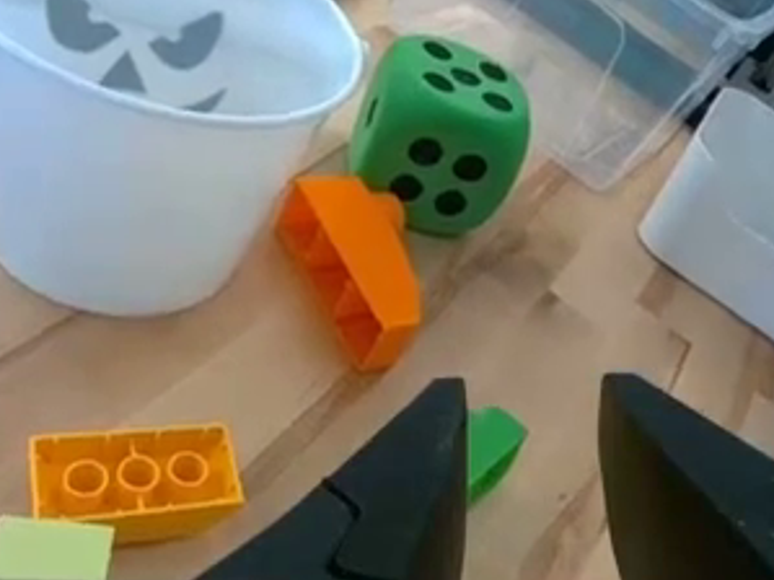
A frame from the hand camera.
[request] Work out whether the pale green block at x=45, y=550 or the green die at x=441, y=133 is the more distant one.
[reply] the green die
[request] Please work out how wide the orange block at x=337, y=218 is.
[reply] 46 millimetres
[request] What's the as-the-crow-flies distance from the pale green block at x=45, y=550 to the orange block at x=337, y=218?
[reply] 196 millimetres
